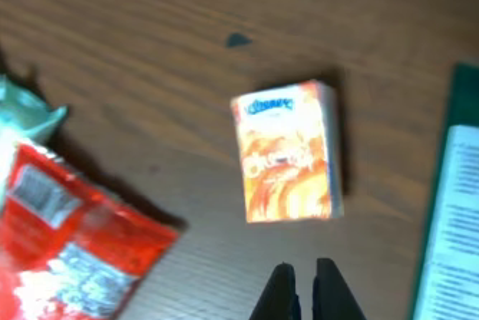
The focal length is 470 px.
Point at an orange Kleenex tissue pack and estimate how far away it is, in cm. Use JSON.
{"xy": [284, 115], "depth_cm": 26.2}
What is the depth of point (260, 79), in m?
0.296
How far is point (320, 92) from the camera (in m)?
0.262
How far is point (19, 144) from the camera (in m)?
0.283
